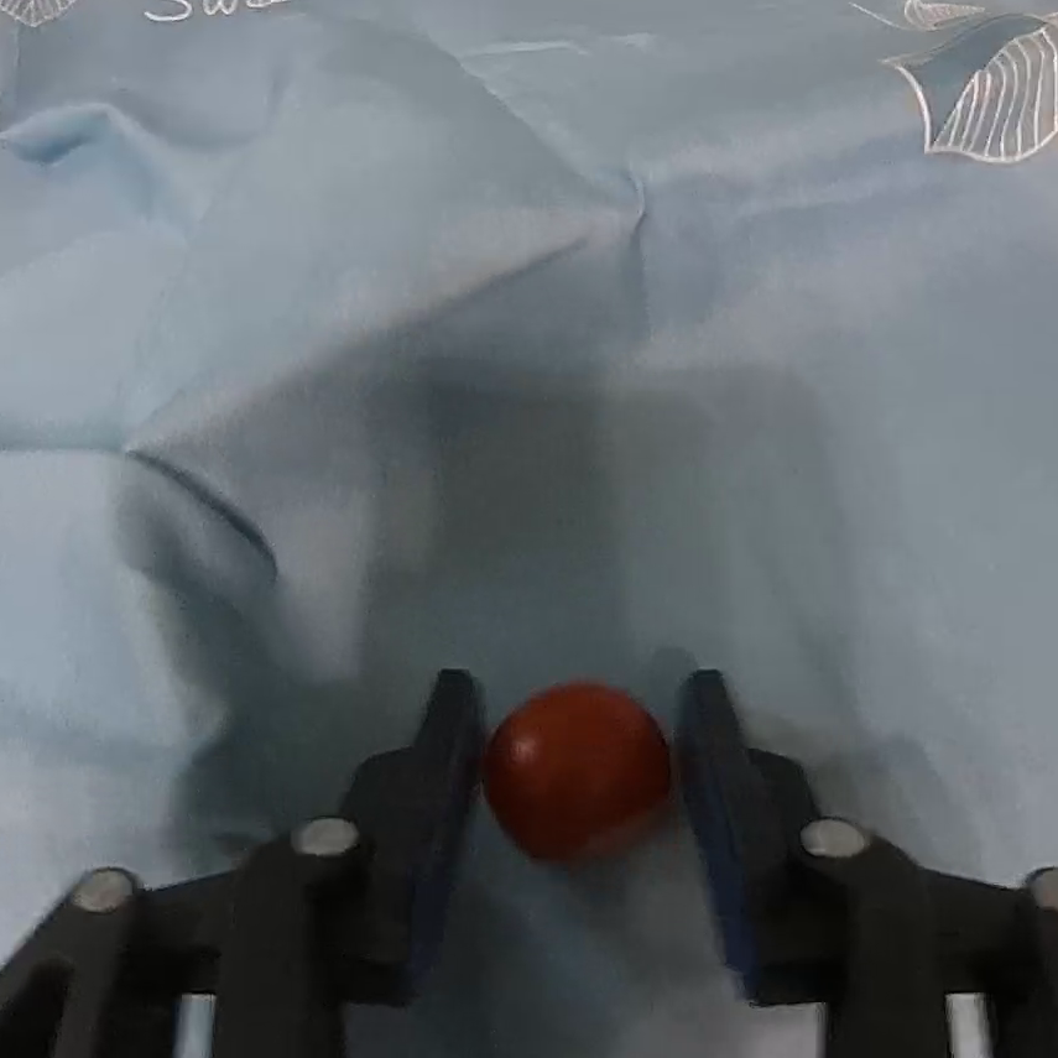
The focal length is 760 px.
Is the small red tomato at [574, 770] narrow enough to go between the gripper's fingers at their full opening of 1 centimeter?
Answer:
no
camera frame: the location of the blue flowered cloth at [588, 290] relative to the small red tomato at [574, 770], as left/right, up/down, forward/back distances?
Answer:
right 0.2 centimeters / up 7.9 centimeters / forward 4.2 centimeters
